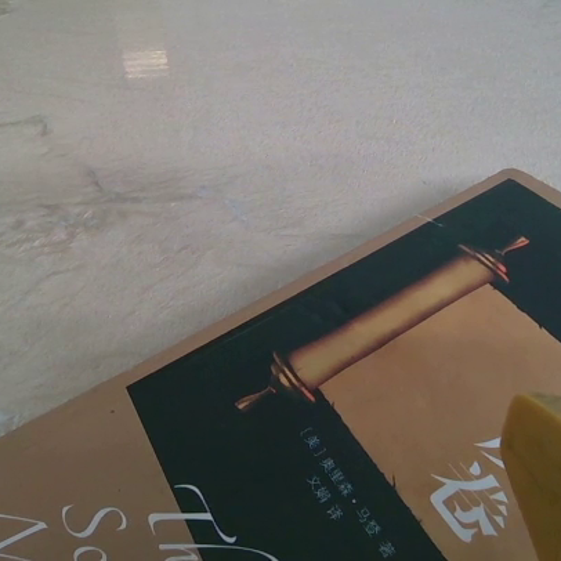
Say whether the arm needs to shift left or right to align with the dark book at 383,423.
Right

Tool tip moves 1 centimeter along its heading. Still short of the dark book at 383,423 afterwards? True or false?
True

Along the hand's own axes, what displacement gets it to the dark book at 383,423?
Right: 3.5 cm, then down: 2.7 cm, then forward: 2.8 cm

